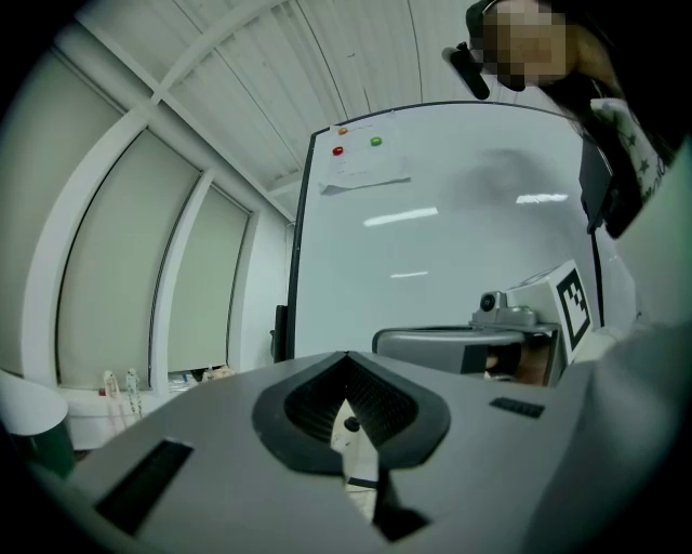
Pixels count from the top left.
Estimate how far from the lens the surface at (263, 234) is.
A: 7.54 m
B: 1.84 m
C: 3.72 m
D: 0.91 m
B
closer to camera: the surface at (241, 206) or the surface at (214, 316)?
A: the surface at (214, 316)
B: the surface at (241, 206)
A
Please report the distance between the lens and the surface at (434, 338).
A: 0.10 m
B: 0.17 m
A
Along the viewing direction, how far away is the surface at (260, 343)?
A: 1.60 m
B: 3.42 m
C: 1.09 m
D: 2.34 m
A
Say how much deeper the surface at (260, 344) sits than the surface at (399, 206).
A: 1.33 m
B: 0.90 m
A
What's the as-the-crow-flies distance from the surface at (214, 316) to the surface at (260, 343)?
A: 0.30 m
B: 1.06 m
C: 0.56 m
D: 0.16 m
C
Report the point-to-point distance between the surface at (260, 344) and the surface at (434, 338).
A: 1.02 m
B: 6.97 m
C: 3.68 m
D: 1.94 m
D
